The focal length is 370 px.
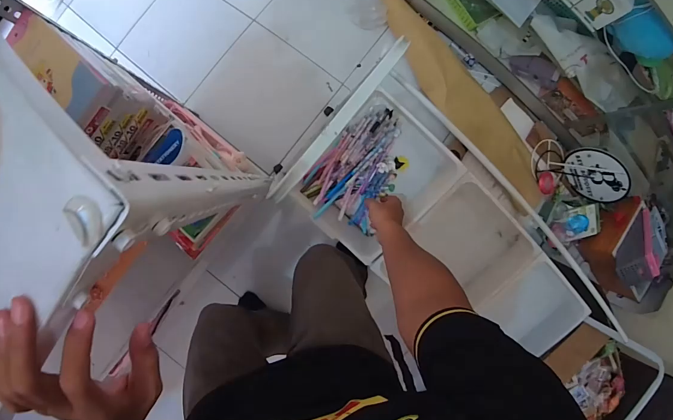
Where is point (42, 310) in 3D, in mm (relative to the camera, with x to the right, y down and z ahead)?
(-149, 61, 145)

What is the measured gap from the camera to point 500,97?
48.04 inches

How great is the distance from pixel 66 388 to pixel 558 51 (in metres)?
1.156

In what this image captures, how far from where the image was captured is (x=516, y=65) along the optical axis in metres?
1.057

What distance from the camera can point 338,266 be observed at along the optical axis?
736 millimetres

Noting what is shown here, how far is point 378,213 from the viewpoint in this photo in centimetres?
70.9

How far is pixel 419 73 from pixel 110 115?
985mm

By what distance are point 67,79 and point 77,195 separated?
1.015ft

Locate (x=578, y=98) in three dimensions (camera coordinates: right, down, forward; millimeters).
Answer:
(798, -315, 969)

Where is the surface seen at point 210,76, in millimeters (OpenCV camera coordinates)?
(-431, -456, 1161)

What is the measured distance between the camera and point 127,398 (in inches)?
8.08

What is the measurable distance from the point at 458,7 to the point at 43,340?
4.042ft

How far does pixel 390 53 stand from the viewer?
0.392 metres

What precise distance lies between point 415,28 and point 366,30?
184 millimetres

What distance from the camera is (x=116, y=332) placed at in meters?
0.573

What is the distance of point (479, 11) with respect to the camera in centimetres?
96.5

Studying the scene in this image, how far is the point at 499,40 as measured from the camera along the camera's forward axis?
1.017 meters

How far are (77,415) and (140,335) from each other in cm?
7.3
